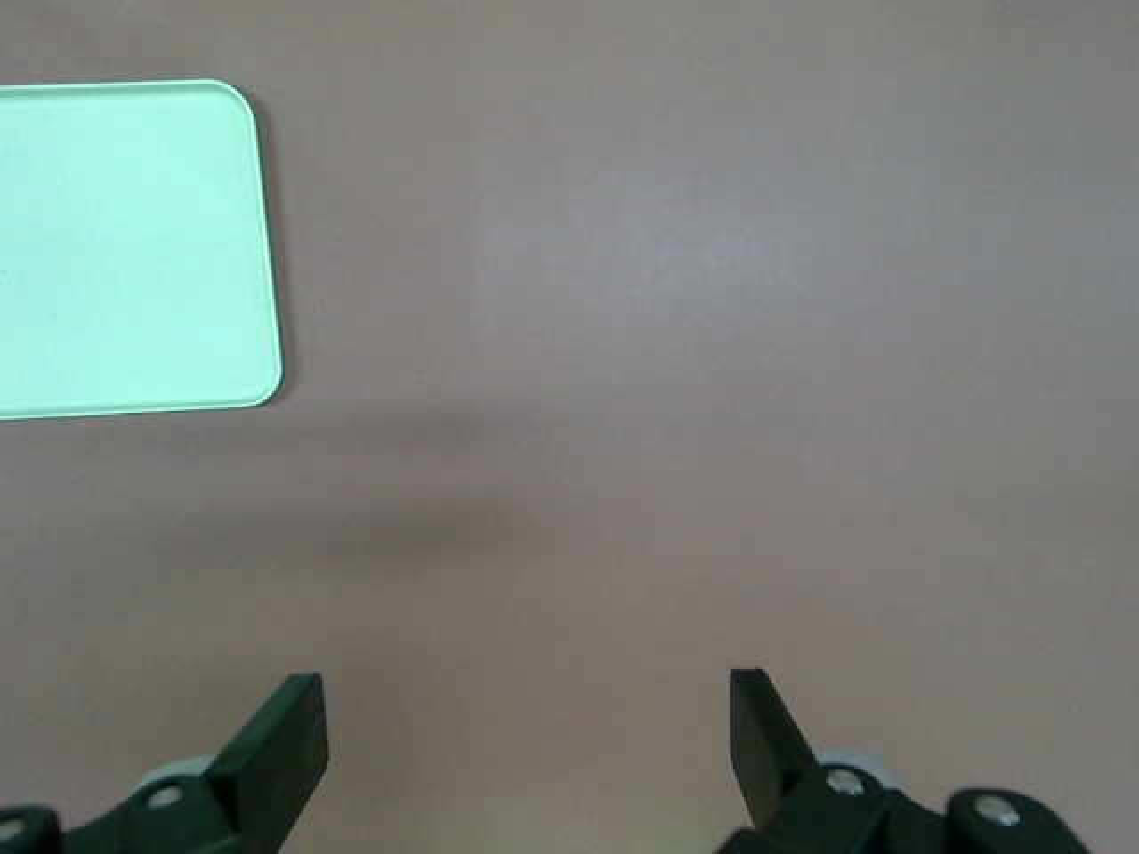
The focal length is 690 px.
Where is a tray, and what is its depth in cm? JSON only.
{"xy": [136, 271], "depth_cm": 57.7}
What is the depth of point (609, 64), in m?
0.565
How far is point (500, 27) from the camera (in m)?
0.559
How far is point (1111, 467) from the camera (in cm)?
62.8
